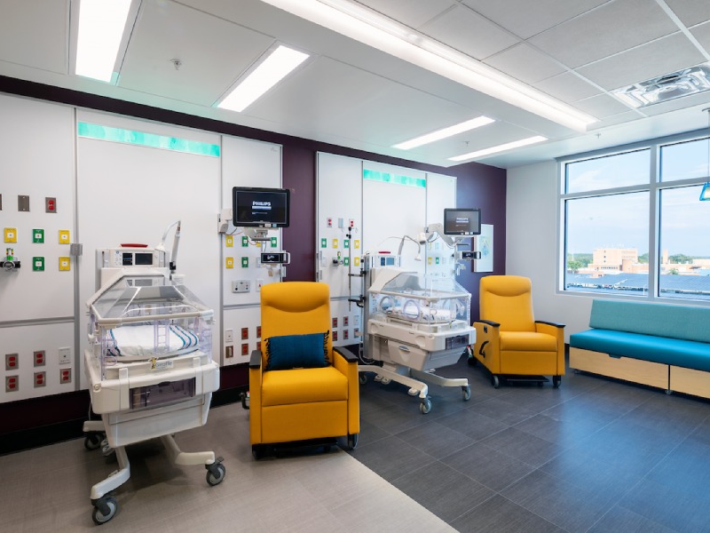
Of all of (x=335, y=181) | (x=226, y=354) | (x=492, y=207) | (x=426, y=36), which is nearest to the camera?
(x=426, y=36)

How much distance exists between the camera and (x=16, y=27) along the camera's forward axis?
7.25ft

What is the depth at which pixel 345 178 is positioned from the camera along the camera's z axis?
4.76 meters

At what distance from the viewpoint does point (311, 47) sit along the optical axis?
2.48 metres

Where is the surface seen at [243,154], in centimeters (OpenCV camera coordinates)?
(-116, -117, 396)

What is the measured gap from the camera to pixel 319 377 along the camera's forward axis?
282 centimetres

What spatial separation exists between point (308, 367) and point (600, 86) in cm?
351

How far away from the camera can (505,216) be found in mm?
6720

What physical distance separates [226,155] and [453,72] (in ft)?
7.44

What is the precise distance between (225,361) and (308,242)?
1.58 metres

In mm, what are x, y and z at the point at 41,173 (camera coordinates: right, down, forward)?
(-2468, -728, 2951)

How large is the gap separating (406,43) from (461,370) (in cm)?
379

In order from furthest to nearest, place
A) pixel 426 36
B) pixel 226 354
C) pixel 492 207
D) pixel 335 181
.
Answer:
pixel 492 207, pixel 335 181, pixel 226 354, pixel 426 36

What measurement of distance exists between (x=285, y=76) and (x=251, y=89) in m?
0.40

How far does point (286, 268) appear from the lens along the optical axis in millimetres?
4305

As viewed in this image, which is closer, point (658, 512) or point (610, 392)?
point (658, 512)

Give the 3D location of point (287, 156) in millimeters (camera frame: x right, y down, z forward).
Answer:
(-767, -1230, 4290)

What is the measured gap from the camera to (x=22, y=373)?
2894 mm

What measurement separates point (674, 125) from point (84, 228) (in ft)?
20.1

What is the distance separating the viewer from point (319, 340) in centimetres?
320

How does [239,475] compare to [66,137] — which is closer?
[239,475]

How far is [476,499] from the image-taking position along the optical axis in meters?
2.31

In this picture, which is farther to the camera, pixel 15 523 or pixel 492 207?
pixel 492 207
